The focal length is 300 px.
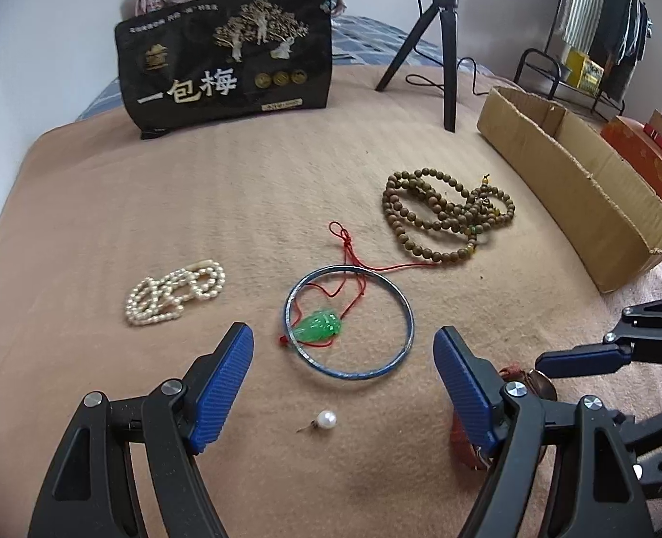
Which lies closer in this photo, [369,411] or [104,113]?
[369,411]

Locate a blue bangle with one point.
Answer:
[348,321]

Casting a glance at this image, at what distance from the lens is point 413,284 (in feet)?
0.574

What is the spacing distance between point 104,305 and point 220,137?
0.657 feet

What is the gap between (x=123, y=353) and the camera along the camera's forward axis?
0.449 feet

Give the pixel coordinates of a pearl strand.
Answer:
(174, 291)

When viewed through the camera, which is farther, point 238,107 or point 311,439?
point 238,107

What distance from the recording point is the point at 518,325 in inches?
6.24

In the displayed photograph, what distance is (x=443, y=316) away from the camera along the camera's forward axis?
0.162 metres

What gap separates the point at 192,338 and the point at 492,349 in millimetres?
170

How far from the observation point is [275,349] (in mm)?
148

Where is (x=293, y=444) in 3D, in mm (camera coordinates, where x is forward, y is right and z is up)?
(121, -18, -83)

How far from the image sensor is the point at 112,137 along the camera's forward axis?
27.4 centimetres

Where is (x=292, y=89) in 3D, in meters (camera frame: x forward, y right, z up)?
(0.280, -0.044, 0.197)

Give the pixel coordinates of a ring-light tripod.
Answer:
(445,45)

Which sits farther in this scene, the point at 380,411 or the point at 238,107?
the point at 238,107

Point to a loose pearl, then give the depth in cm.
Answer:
(326, 420), 12.5 cm

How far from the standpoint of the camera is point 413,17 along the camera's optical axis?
1174 mm

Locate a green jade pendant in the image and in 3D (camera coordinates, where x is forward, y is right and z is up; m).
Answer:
(318, 325), at (0.156, -0.007, -0.030)

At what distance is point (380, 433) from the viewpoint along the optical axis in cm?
12.5

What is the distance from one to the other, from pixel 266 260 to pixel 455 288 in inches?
4.72

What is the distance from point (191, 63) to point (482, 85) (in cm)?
51.0

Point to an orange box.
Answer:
(649,164)
